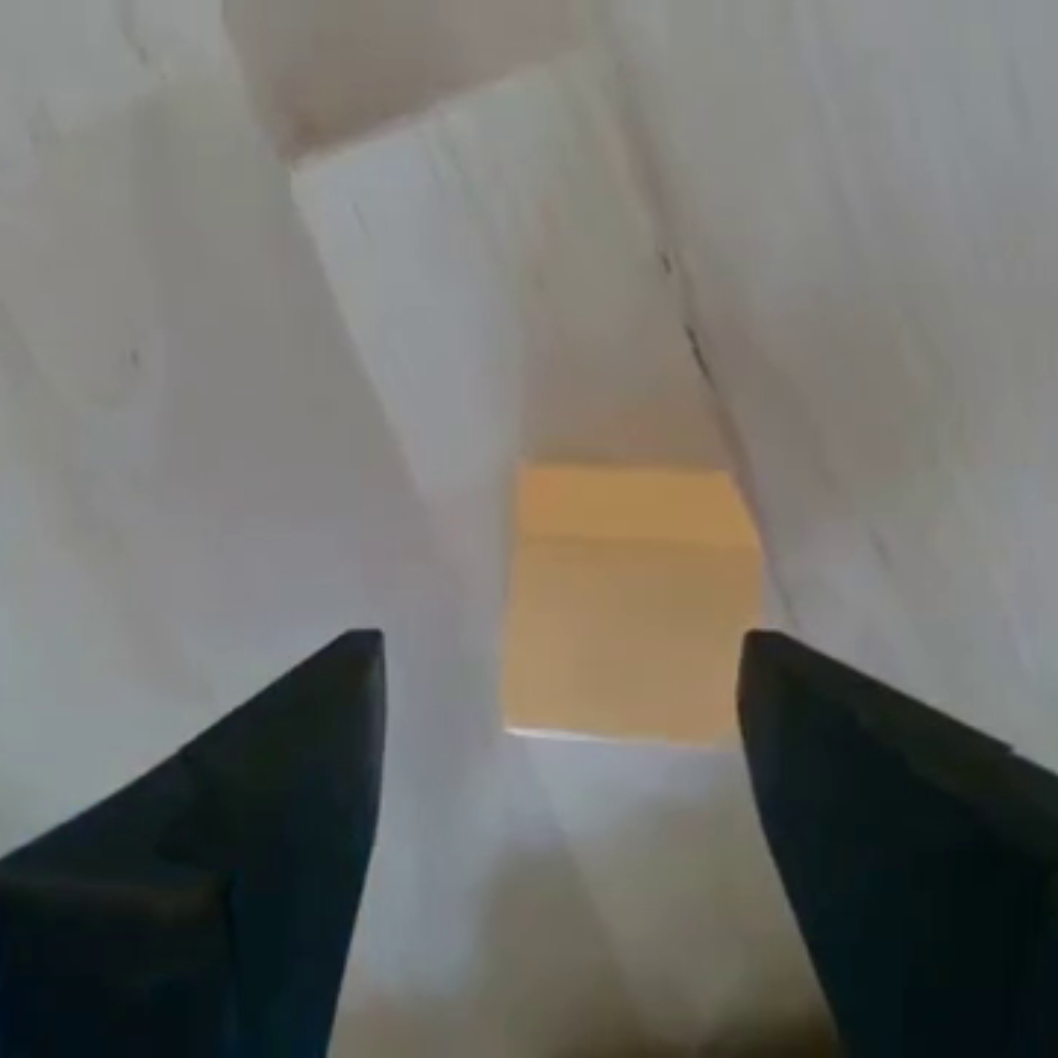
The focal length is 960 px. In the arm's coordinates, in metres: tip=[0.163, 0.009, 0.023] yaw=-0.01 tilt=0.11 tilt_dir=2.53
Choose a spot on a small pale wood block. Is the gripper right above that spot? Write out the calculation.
Small pale wood block: pixel (627, 601)
Where the gripper would land: (570, 631)
Gap right in the picture: about 0.007 m
Gap up in the picture: about 0.003 m
Picture right, in the arm's axes = (cos(yaw), sin(yaw)) = (cos(-0.01), sin(-0.01)) = (1.000, -0.010)
Picture up, in the arm's axes = (-sin(yaw), cos(yaw)) = (0.010, 1.000)
Move = gap right * picture right + gap up * picture up = 0.007 * (1.000, -0.010) + 0.003 * (0.010, 1.000) = (0.007, 0.003) m
Goal = tip + move = (0.163, 0.009) + (0.007, 0.003) = (0.170, 0.012) m
Distance to move = sqrt(0.007^2 + 0.003^2) = 0.008 m
Lined up (within 0.02 m)? 0.008 < 0.02, so yes
